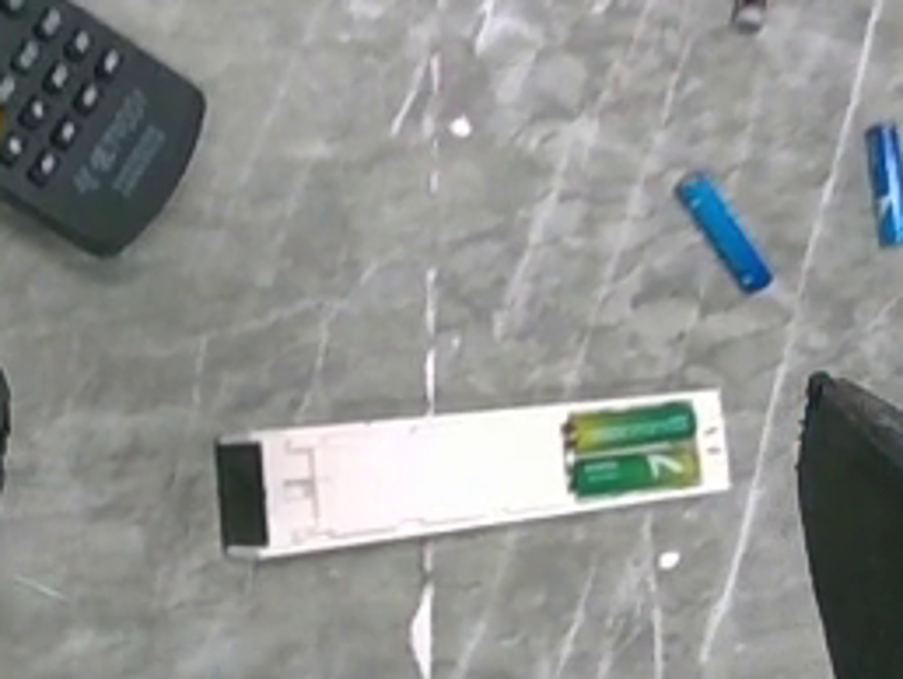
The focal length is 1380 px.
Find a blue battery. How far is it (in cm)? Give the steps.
Location: (694, 187)
Endpoints: (687, 179), (761, 285)
Apparent size = √((761 − 687)² + (285 − 179)²) = 129 px
Real size ≈ 4.2 cm
Distance from the camera = focal length × real size ÷ apparent size = 1380 × 4.2 ÷ 129 = 44.9 cm
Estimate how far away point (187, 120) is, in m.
0.32
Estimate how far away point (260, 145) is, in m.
0.36
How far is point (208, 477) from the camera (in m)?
0.33
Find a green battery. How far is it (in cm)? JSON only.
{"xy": [663, 467], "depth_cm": 38.4}
